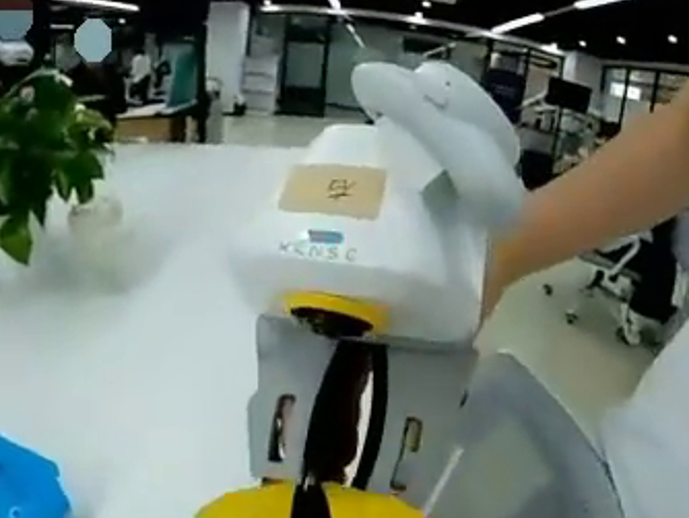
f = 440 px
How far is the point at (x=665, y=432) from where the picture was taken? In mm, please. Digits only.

191

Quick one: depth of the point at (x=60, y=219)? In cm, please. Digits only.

81.3

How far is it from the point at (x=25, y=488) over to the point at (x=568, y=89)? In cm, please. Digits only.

477.8

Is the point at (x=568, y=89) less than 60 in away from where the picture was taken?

No.

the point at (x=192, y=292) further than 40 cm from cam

Yes.

